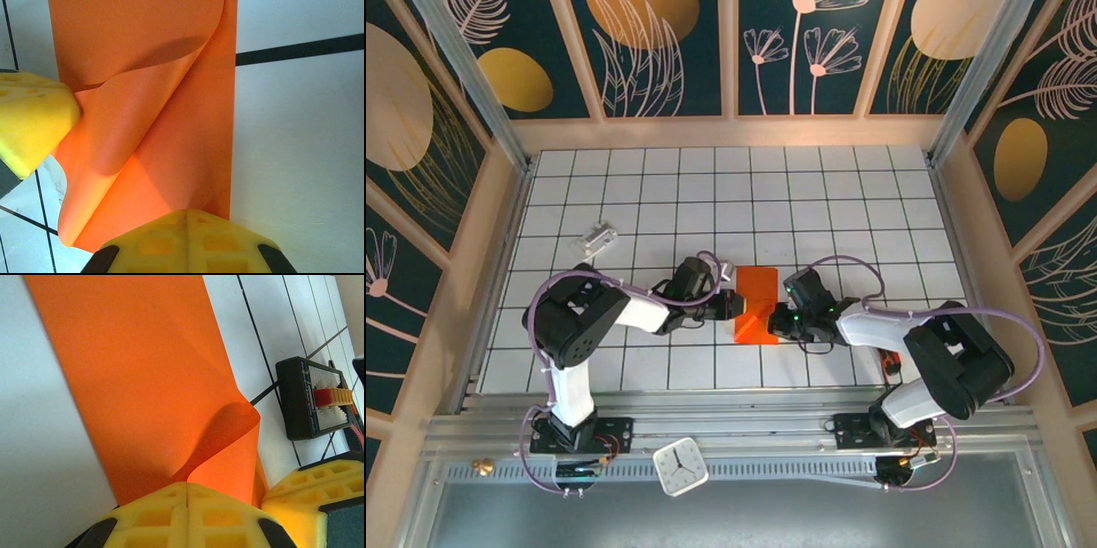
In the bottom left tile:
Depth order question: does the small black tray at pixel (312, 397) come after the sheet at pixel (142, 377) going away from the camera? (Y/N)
Y.
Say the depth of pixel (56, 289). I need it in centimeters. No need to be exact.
8 centimeters.
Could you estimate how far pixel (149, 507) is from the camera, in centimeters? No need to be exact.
7 centimeters.
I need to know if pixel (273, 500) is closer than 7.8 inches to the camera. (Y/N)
Y.
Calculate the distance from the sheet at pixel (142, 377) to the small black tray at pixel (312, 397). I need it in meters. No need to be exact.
0.16 meters.
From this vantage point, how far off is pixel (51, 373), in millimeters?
74 millimeters.
